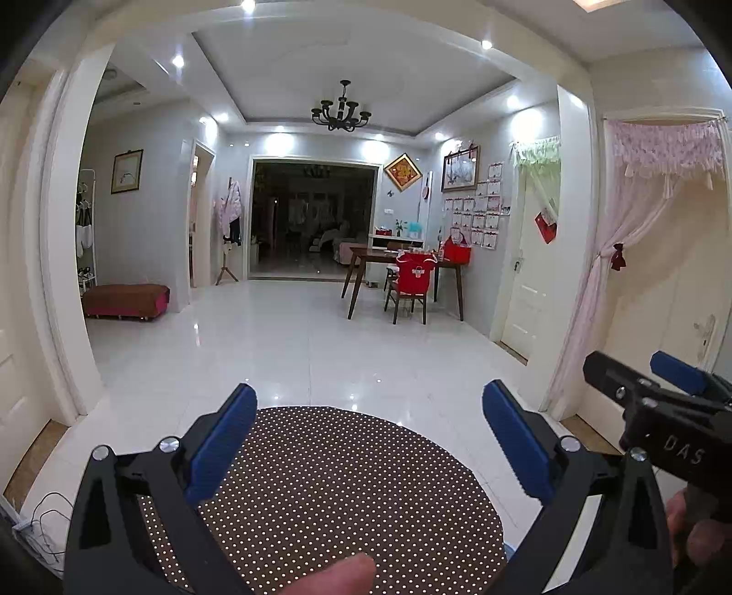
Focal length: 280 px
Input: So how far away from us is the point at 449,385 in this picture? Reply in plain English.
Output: Estimated at 2.11 meters.
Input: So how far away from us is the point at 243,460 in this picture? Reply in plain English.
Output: Estimated at 0.40 meters.
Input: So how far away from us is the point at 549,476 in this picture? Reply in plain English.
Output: Estimated at 0.06 meters.
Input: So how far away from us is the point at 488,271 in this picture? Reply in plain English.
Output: Estimated at 3.11 meters.
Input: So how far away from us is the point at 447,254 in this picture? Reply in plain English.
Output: Estimated at 3.58 meters.
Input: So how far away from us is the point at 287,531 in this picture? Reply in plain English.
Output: Estimated at 0.29 meters.
